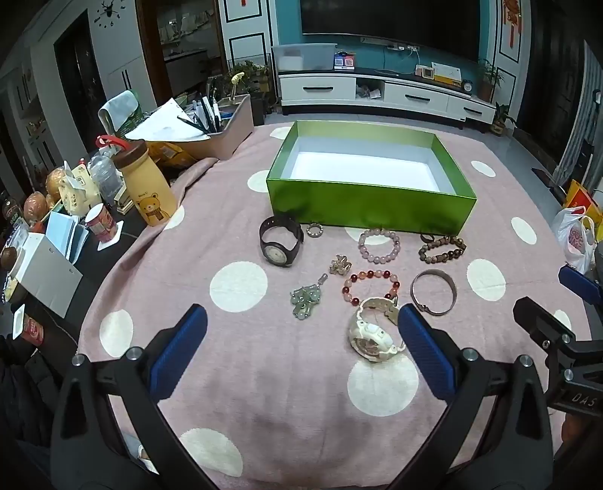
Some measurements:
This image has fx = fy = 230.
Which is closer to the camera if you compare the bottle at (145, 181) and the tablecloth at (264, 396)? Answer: The tablecloth
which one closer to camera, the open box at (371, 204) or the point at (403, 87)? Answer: The open box at (371, 204)
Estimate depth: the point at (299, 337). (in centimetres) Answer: 22 cm
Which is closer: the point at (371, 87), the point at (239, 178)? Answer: The point at (239, 178)
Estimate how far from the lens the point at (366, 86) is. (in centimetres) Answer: 157 cm
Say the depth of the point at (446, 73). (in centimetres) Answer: 143 cm
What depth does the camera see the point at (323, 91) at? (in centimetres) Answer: 156 cm
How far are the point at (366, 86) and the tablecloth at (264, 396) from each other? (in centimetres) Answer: 206 cm
